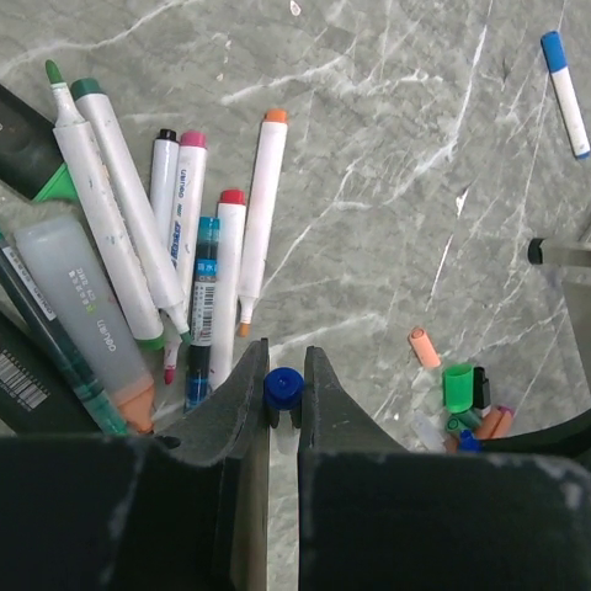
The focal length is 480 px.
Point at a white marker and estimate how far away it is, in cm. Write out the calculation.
Pixel: (273, 126)
Edge pixels: (241, 335), (277, 110)
Apparent size = √((277 − 241)² + (335 − 110)²) = 228 px
Actual size ≈ 11.3 cm
Depth = focal length × actual size ÷ apparent size = 480 × 11.3 ÷ 228 = 23.8 cm
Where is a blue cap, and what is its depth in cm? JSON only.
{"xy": [282, 382], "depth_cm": 11.4}
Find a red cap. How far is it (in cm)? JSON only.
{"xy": [192, 138], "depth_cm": 21.0}
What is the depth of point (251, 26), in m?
0.229
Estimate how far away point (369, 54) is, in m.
0.277
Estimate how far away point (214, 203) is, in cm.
22.9
